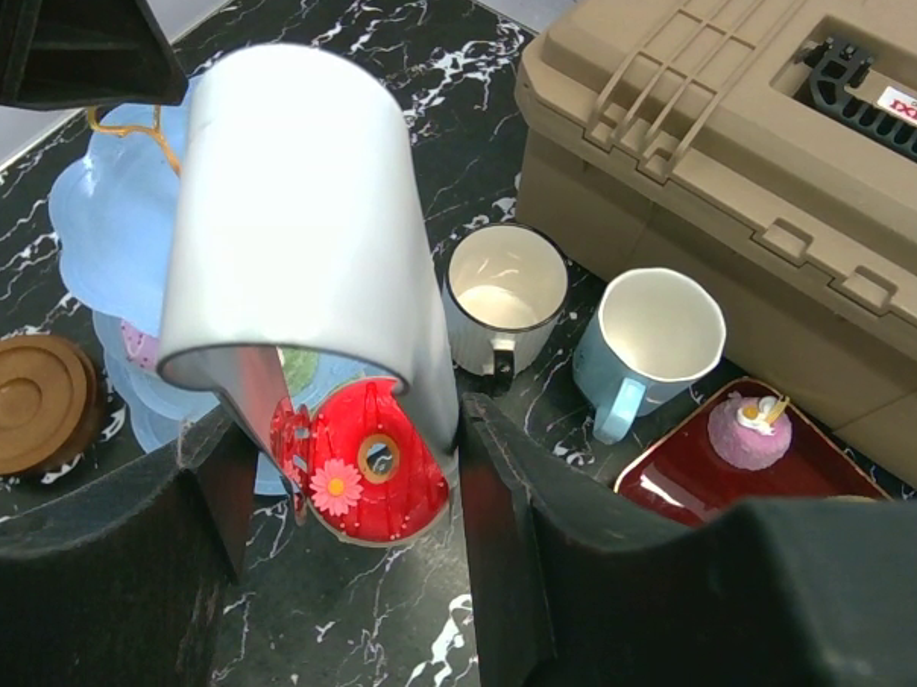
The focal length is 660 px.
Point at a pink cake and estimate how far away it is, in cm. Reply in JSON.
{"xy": [747, 437], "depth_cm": 47.6}
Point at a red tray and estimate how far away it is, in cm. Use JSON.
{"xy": [679, 481], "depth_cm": 49.0}
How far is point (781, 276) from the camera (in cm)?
39.0
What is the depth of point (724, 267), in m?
0.448
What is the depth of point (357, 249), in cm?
8.9
